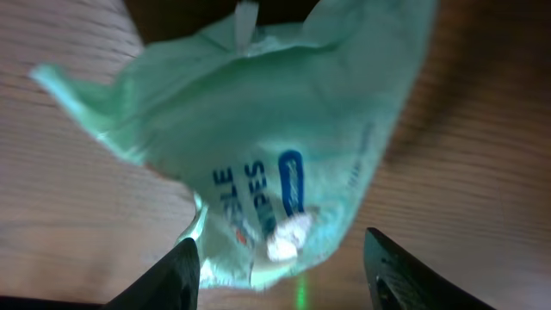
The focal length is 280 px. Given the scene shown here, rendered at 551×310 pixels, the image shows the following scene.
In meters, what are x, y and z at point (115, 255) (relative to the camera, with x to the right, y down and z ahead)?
(-0.104, 0.067, 0.184)

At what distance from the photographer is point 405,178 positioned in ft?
0.361

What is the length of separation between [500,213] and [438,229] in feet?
0.088

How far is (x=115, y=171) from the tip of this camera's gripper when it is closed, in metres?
0.073

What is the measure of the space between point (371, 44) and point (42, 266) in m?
0.263

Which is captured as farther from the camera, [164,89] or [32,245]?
[32,245]

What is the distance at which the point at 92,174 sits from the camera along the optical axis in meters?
0.116

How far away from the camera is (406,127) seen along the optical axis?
0.090 meters

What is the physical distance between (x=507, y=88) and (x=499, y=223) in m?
0.088

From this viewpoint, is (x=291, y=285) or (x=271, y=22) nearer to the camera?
(x=271, y=22)

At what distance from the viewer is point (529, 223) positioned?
133 millimetres

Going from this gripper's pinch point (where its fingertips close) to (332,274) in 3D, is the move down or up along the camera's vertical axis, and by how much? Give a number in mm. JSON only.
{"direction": "down", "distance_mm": 48}

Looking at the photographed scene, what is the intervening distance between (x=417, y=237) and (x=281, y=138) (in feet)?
0.370

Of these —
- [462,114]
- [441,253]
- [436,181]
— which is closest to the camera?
[462,114]

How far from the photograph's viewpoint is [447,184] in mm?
112

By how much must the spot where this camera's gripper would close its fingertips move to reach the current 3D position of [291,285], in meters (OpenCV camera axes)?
(0.014, 0.067, 0.121)

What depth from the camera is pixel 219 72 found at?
7.2cm

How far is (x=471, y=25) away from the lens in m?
0.066

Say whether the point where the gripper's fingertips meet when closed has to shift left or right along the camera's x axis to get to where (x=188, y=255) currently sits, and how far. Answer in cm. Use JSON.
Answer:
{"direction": "left", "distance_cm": 2.4}

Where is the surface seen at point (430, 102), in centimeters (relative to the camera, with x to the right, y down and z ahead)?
(4.7, -1.5, 8.2)

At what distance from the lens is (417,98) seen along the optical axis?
82 mm

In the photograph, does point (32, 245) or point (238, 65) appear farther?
point (32, 245)

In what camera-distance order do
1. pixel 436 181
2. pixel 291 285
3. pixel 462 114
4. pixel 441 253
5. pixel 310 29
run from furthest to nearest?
1. pixel 291 285
2. pixel 441 253
3. pixel 436 181
4. pixel 462 114
5. pixel 310 29

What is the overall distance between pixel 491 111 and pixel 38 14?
0.126 meters

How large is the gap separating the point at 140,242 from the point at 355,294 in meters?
0.172

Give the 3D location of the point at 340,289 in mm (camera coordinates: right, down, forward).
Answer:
(53, 107, 218)

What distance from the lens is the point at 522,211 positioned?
0.125 m
